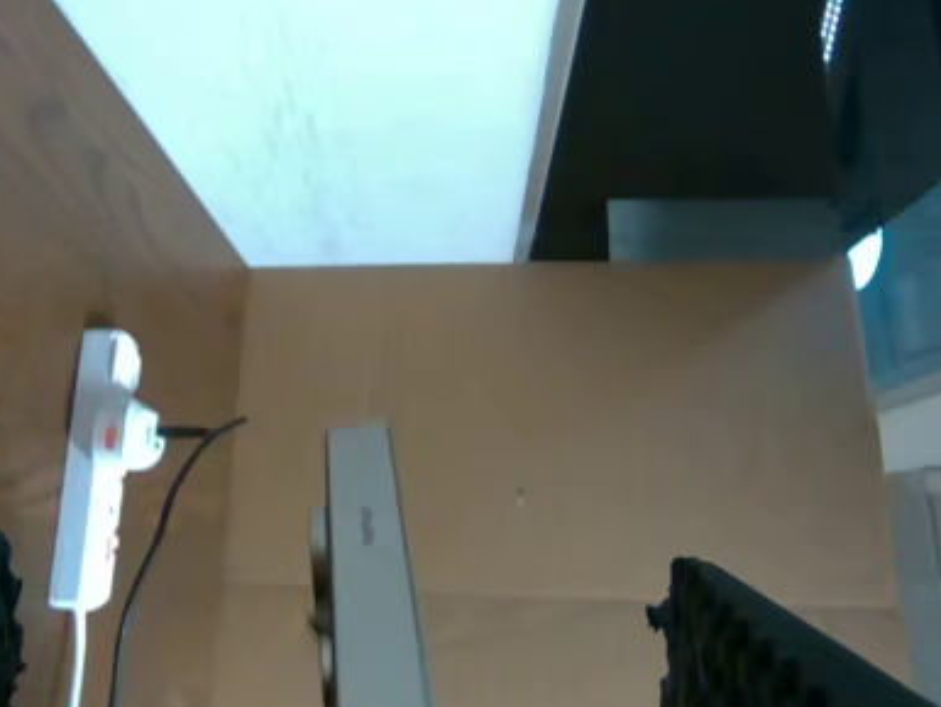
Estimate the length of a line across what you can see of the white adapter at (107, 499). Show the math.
True size ~ 20.6 cm
Edge pixels: (94, 607), (128, 335)
Apparent size = sqrt((128 - 94)**2 + (607 - 335)**2) = 274 px
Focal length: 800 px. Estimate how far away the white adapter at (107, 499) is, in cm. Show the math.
Distance from the camera = focal length * true size / apparent size = 800 * 20.6 / 274 = 60.1 cm
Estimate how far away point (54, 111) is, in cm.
58.1
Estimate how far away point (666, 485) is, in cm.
90.9
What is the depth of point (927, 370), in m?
1.745
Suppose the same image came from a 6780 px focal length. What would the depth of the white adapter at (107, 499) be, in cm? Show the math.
Distance from the camera = focal length * true size / apparent size = 6780 * 20.6 / 274 = 509.7 cm
